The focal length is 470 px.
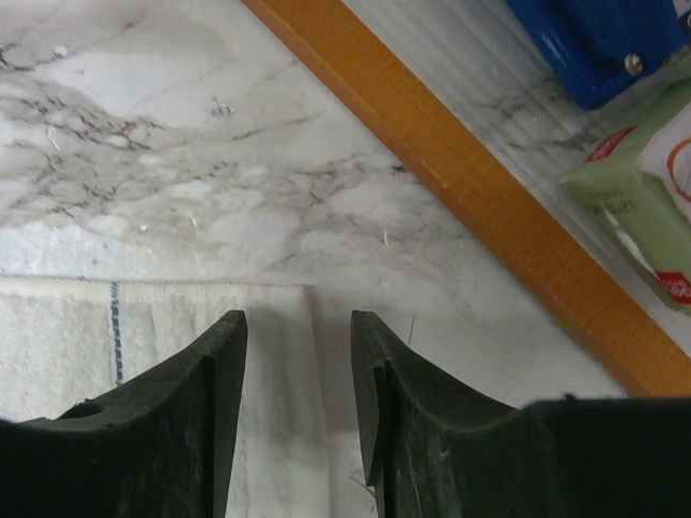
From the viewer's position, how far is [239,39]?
15.8 cm

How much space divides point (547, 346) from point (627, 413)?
145 mm

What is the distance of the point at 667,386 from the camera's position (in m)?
0.148

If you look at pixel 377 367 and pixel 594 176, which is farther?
pixel 594 176

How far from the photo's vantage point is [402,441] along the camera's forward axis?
0.075 meters

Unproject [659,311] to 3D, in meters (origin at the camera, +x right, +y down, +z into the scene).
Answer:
(0.110, 0.018, 0.168)

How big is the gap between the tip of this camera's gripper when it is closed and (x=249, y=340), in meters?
0.023

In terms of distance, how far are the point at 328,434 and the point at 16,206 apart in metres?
0.132

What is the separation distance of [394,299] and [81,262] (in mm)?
108

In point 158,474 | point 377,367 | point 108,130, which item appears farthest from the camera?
point 108,130

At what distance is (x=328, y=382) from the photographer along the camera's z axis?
16.2cm

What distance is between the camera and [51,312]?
0.502 ft

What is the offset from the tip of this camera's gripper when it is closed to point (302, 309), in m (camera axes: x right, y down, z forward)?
(0.000, -0.002, 0.013)

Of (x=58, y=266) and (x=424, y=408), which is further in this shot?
(x=58, y=266)

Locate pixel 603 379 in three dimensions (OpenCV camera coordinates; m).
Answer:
(0.092, 0.043, 0.171)

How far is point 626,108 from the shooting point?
6.21 inches

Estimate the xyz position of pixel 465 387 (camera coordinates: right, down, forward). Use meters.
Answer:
(0.022, 0.024, 0.087)

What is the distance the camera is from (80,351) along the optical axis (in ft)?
0.506

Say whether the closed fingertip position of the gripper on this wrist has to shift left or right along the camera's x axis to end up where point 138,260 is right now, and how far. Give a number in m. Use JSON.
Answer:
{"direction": "left", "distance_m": 0.056}

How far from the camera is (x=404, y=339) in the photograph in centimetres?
16.4

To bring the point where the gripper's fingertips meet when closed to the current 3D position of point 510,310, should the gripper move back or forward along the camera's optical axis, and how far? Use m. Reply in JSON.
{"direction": "forward", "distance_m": 0.019}

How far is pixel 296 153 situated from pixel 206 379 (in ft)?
0.294

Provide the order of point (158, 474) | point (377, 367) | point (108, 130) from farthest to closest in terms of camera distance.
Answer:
point (108, 130) → point (377, 367) → point (158, 474)

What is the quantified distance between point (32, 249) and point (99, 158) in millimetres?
39

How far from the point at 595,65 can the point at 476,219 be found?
0.059m

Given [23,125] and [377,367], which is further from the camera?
[23,125]

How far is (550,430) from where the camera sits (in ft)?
0.112
